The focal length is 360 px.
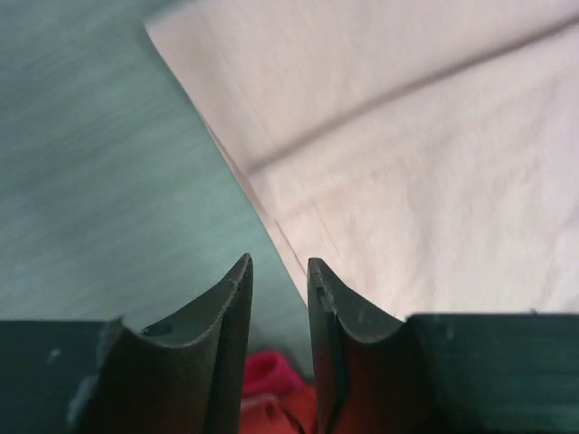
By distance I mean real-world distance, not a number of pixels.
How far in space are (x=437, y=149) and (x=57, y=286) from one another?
0.261 metres

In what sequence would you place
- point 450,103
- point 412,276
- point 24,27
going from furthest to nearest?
1. point 412,276
2. point 450,103
3. point 24,27

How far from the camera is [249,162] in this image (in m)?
0.213

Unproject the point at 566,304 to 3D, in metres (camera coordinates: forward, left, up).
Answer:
(0.280, -0.221, -0.068)

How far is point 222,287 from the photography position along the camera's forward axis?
10.7cm

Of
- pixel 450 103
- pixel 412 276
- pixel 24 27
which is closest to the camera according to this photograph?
pixel 24 27

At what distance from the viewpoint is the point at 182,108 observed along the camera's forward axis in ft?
0.652

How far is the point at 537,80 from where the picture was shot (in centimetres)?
21.2

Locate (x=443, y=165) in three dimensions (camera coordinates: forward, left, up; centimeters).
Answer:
(22.7, -9.8, 3.4)

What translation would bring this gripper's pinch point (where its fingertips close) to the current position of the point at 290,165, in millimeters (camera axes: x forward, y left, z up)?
(67, -4, 51)

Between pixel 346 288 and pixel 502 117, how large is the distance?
182 mm

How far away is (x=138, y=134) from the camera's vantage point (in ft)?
0.661

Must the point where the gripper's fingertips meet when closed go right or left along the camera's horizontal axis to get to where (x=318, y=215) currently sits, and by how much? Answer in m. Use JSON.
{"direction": "right", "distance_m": 0.022}

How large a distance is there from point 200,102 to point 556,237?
10.35 inches

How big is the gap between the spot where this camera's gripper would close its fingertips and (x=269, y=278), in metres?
0.099

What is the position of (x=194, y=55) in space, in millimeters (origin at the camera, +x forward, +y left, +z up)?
(189, 51, 88)

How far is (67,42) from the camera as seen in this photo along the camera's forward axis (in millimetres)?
181

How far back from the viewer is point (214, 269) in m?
0.238

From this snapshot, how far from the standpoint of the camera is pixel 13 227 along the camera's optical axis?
0.214 metres

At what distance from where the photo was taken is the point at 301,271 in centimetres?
24.5

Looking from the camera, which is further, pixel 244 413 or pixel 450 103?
pixel 450 103

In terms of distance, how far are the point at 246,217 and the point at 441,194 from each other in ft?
0.422

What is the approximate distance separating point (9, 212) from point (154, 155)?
3.73 inches

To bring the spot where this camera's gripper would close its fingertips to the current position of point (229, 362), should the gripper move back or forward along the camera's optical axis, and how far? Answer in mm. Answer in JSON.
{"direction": "back", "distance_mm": 71}

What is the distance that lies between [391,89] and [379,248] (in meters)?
0.103

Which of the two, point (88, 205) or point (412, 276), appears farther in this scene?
point (412, 276)
